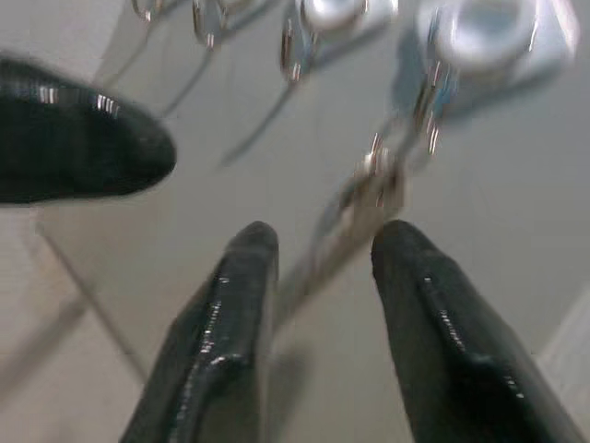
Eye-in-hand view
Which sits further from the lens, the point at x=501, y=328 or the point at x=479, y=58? the point at x=479, y=58
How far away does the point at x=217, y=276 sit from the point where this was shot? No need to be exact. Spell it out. seventy millimetres
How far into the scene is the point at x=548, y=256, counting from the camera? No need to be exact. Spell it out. one hundred nine millimetres
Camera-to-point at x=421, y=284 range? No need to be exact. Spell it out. sixty-nine millimetres
